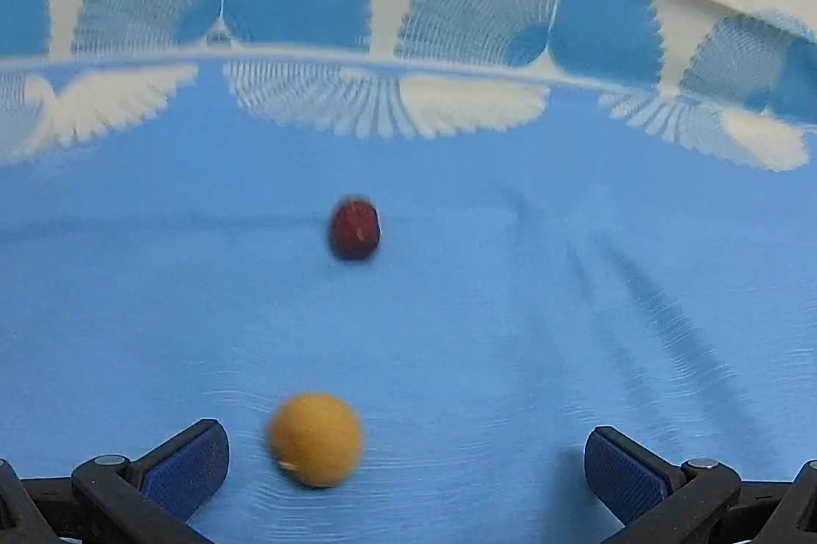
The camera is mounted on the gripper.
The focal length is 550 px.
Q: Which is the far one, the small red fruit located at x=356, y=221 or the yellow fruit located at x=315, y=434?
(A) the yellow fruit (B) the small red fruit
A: (B) the small red fruit
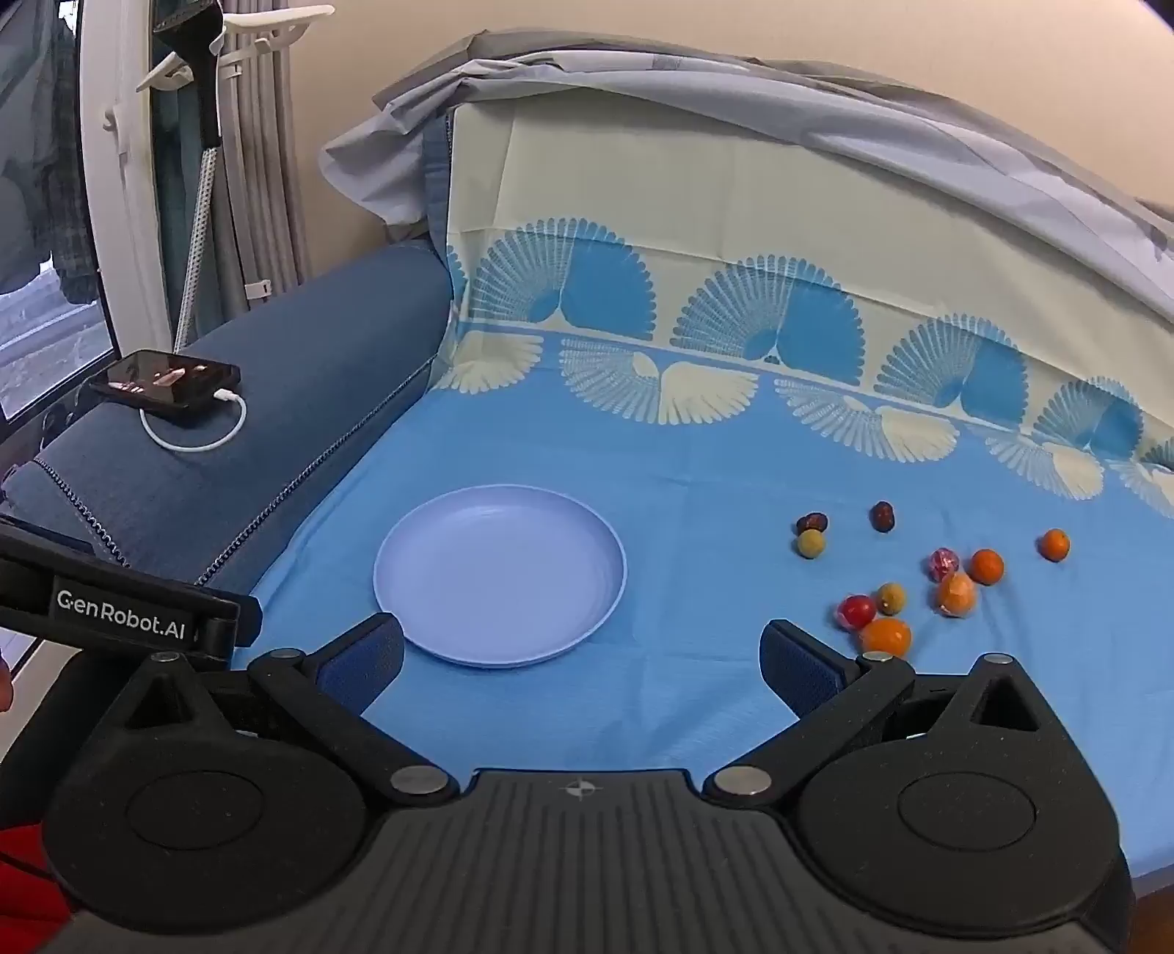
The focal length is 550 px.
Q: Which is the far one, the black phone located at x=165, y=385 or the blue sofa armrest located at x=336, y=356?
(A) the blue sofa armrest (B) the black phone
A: (A) the blue sofa armrest
